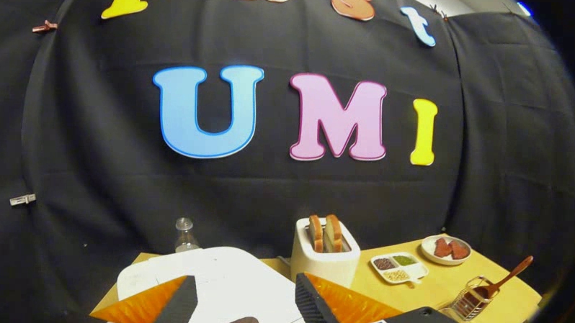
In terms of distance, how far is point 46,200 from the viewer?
0.452m

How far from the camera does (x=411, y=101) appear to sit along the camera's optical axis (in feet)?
2.655

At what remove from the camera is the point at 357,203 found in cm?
78.4

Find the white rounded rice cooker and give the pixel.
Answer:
(225, 313)

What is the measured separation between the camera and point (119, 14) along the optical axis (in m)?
0.485

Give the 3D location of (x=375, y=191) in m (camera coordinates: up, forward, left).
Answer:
(-0.119, 0.798, -0.324)

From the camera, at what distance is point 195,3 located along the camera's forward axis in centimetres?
56.4

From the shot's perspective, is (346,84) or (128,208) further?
(346,84)

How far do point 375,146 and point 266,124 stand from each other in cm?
39.1

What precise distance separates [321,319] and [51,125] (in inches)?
35.95

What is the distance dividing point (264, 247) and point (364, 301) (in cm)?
67.2

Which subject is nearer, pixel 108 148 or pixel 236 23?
pixel 108 148

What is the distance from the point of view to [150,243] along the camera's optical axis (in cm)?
61.9

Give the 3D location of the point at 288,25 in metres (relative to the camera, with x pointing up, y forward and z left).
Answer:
(0.525, 0.664, -0.030)

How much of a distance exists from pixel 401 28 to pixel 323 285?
1.131 m

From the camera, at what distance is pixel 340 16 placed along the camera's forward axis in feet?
2.334

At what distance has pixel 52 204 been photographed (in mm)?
471

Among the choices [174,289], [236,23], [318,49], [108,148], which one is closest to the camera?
[174,289]
